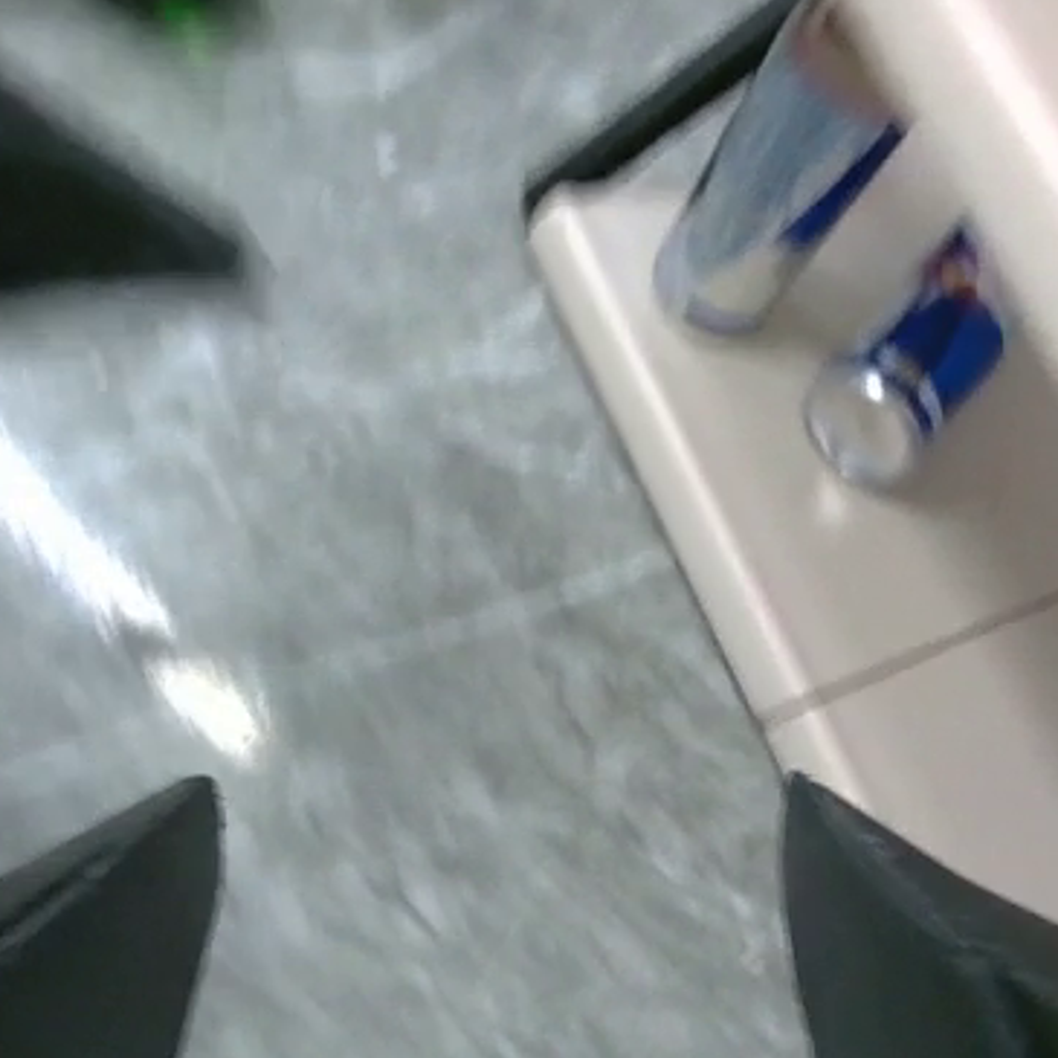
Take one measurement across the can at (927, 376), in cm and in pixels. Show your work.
Physical size ~ 4.1 cm
Edges: (882, 332), (959, 407)
Apparent size = sqrt((959 - 882)**2 + (407 - 332)**2) = 107 px
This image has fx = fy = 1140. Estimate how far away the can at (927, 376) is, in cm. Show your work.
Depth = focal length * physical size / apparent size = 1140 * 4.1 / 107 = 43.7 cm
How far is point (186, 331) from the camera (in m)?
0.440
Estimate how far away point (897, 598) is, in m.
0.443
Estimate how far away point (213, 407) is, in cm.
43.3
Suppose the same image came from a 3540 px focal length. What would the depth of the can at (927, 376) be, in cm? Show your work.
Depth = focal length * physical size / apparent size = 3540 * 4.1 / 107 = 135.6 cm
